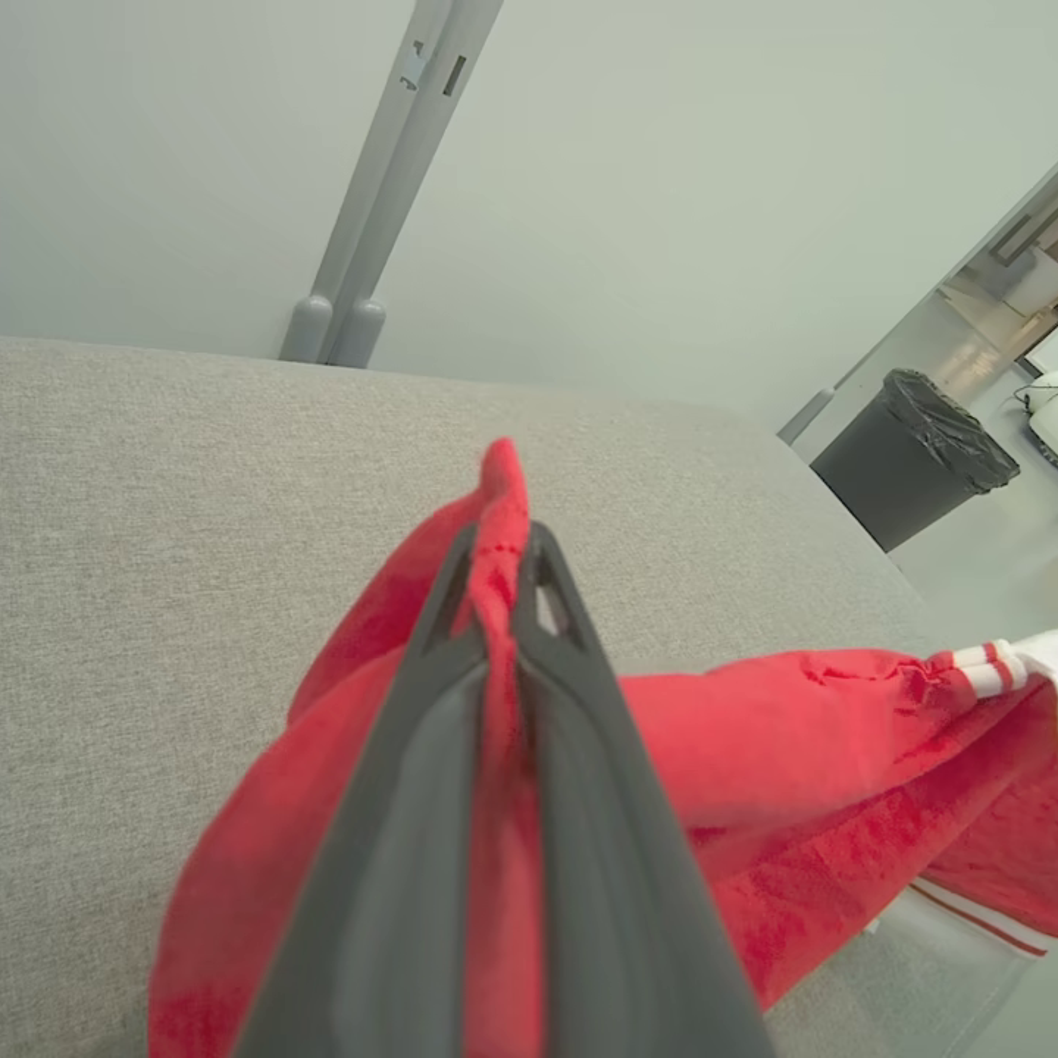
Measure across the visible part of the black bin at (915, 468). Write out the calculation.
True size: about 23.6 cm
Edge pixels: (861, 410), (952, 508)
Size in pixels = sqrt((952 - 861)^2 + (508 - 410)^2) = 134 px
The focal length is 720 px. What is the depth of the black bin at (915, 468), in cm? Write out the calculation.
Distance from the camera = focal length * true size / size in pixels = 720 * 23.6 / 134 = 126.8 cm
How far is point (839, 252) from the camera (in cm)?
103.7
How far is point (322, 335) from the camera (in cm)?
78.2
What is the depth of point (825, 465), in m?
1.425
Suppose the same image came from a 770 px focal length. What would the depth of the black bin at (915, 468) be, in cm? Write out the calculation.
Distance from the camera = focal length * true size / size in pixels = 770 * 23.6 / 134 = 135.6 cm
